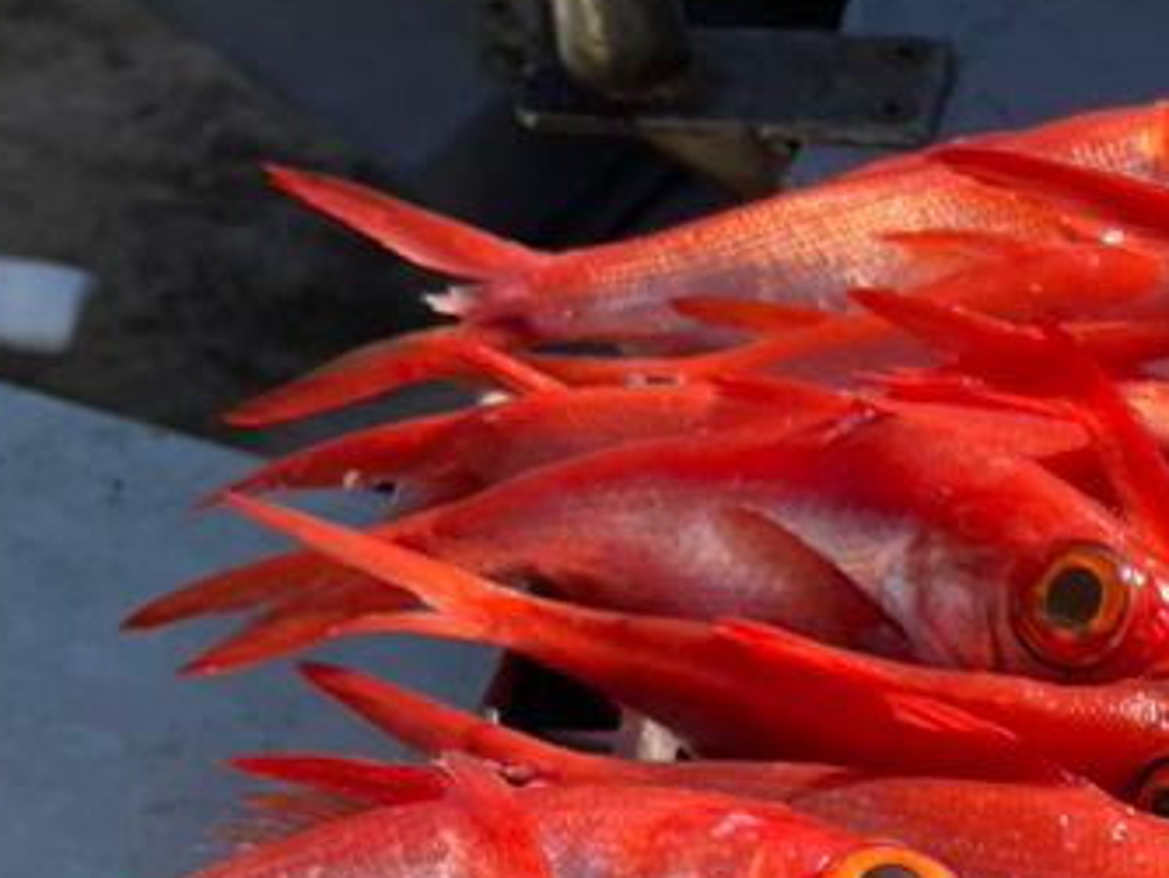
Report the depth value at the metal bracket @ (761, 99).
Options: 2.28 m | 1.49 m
1.49 m
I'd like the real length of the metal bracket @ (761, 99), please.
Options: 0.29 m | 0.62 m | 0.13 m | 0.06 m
0.13 m
